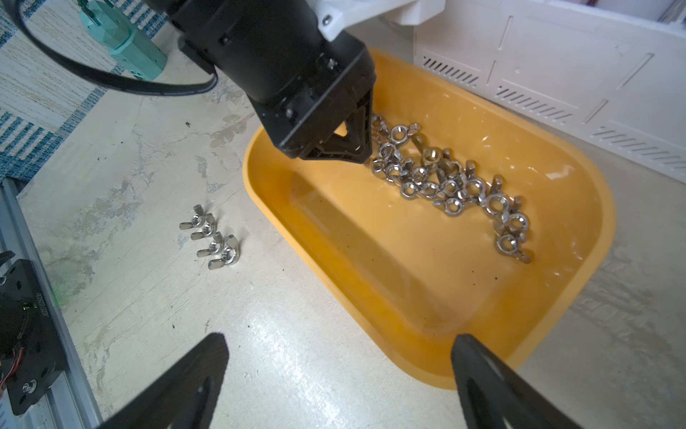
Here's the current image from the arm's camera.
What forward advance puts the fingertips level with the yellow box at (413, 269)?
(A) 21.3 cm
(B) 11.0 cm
B
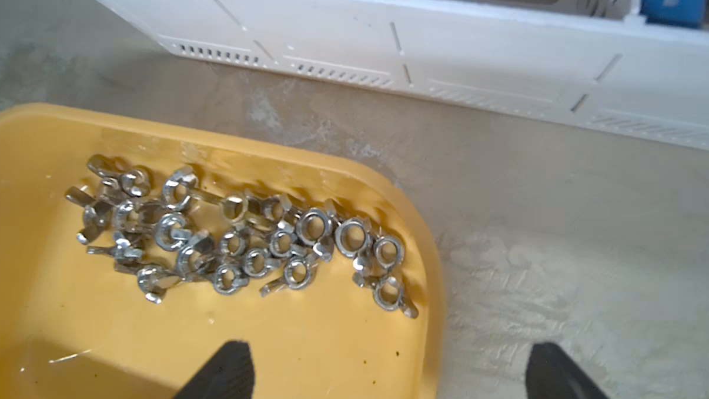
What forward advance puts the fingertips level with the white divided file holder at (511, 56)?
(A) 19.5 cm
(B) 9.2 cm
B
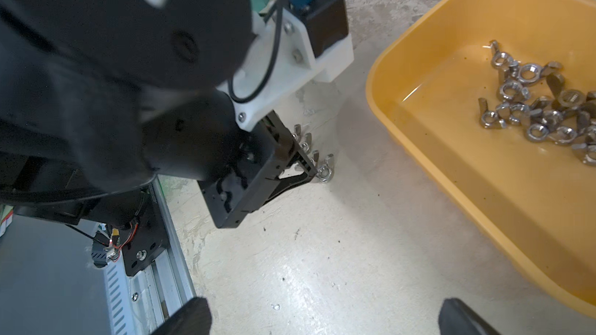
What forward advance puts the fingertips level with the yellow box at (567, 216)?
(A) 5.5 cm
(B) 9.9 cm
B
